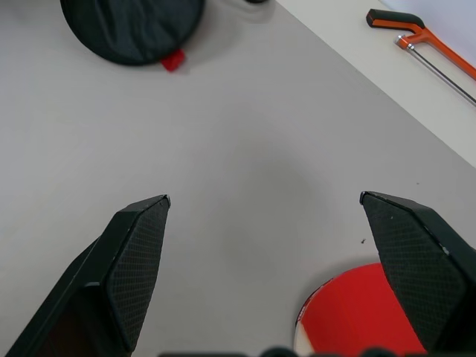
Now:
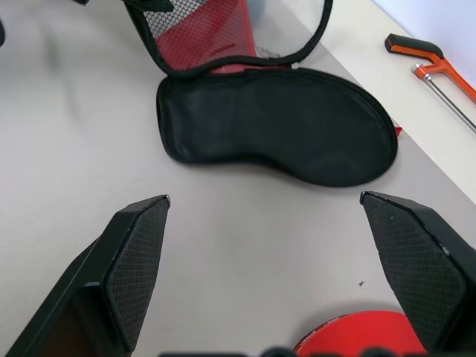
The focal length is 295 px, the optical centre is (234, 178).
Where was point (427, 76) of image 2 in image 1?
[410, 45]
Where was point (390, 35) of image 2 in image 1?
[371, 10]
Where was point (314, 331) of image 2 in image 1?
[320, 286]
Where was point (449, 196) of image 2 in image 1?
[440, 156]
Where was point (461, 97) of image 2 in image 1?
[445, 62]
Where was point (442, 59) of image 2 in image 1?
[423, 28]
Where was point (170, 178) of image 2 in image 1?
[171, 162]
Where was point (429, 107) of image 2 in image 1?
[414, 75]
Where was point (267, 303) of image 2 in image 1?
[273, 266]
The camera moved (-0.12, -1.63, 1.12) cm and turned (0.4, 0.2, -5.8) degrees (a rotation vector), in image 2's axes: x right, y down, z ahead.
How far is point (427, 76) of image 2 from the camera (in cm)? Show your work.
Match in image 1: (410, 45)
Lens distortion: small
Corrected for the turn = (410, 45) rotated by (-0.4, -0.2, 5.8) degrees = (420, 66)
Parallax in y = 66 − 76 = -10 px
Pixels from centre = 66 − 178 = -112 px
Depth = (focal length × move down − pixels from centre × move ahead) / parallax = (295 × (-1.63) − (-112) × 1.12) / (-10) = (-480.85 − (-125.44)) / (-10) = -355.41 / (-10) = 35.5 cm
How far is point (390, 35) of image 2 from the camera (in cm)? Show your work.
Match in image 1: (371, 10)
Lens distortion: small
Corrected for the turn = (371, 10) rotated by (-0.4, -0.2, 5.8) degrees = (385, 28)
Parallax in y = 28 − 35 = -7 px, too small to triangulate
Estimated depth ≈ 38.2 cm
